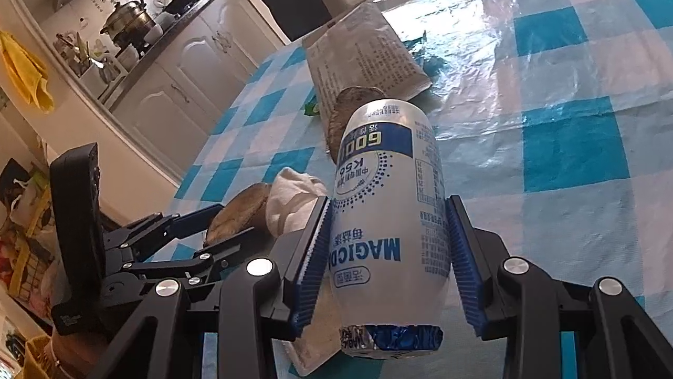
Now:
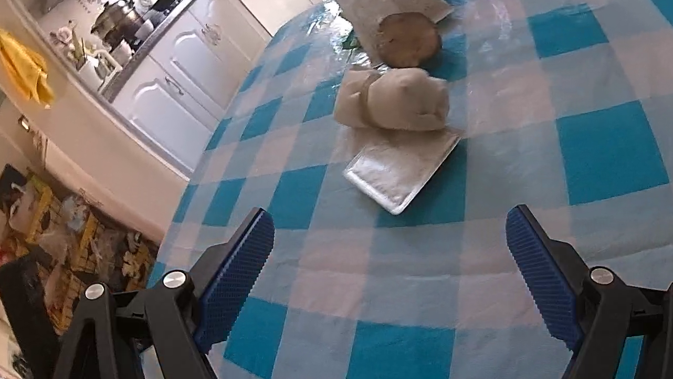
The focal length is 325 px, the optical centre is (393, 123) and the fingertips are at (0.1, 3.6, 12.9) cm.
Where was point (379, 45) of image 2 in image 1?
[330, 130]
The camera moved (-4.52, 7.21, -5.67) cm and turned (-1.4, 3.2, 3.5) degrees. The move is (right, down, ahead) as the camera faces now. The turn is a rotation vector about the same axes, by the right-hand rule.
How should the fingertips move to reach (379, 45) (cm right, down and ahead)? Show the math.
Match in image 1: (330, 130)
Lens distortion: small
Without the rotation = (330, 130) rotated by (1.4, -3.2, -3.5) degrees = (311, 127)
Parallax in y = 127 − 45 = 82 px
Pixels from centre = 127 − 123 = 4 px
Depth = (focal length × move down − pixels from centre × move ahead) ÷ parallax = (325 × 7.21 − 4 × (-5.67)) ÷ 82 = (2343.25 − (-22.68)) ÷ 82 = 2365.93 ÷ 82 = 28.9 cm
Right of the camera = (x − centre x) × depth ÷ focal length = (379 − 393) × 28.9 ÷ 325 = -1.2 cm
Down from the camera = (y − centre y) × depth ÷ focal length = (45 − 123) × 28.9 ÷ 325 = -6.9 cm
Offset = (right, down, depth) − fingertips = (-1.2, -6.9, 28.9) − (0.1, 3.6, 12.9) = (-1.3, -10.5, 16.0) cm
Would closing now pinch that exact spot? no
